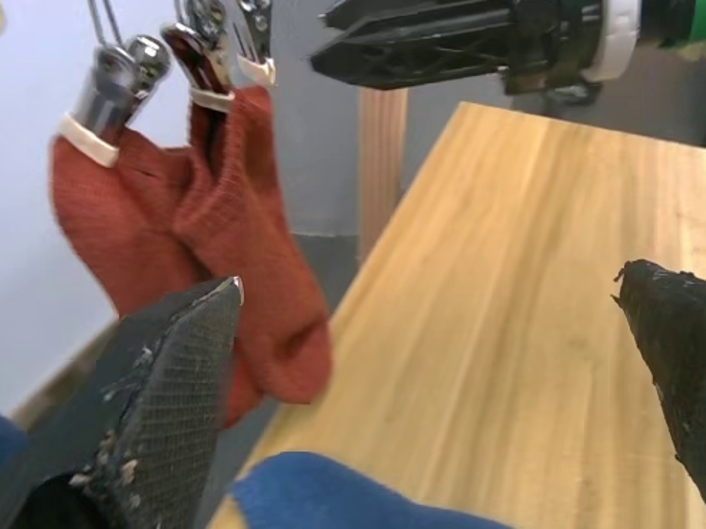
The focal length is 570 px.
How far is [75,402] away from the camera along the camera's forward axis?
68mm

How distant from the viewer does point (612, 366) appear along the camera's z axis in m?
0.361

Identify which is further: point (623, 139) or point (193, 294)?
point (623, 139)

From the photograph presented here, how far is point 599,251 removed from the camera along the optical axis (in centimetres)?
44.0

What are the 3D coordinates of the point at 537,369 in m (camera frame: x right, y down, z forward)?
(0.119, 0.068, 0.363)

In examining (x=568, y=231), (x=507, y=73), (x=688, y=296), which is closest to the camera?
(x=688, y=296)

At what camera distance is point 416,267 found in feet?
1.442

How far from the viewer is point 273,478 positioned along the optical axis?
311 mm

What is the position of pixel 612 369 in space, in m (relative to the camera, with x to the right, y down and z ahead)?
(0.168, 0.068, 0.359)

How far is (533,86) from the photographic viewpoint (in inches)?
7.98

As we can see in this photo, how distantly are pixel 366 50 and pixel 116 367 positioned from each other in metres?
0.154

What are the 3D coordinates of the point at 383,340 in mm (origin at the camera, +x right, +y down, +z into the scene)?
(21, 51, 387)

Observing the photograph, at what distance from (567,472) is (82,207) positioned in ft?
0.907

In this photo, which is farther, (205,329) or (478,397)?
(478,397)

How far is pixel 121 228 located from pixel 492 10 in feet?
0.499

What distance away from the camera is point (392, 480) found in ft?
1.031

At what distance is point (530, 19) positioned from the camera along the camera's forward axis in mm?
174

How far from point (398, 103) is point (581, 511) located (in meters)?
0.365

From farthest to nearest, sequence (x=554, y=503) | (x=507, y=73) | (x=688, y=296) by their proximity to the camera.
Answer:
(x=554, y=503) → (x=507, y=73) → (x=688, y=296)

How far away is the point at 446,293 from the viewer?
41.8 cm

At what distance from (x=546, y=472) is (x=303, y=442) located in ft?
0.454

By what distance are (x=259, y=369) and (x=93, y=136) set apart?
15.7cm

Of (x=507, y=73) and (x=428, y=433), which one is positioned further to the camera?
(x=428, y=433)
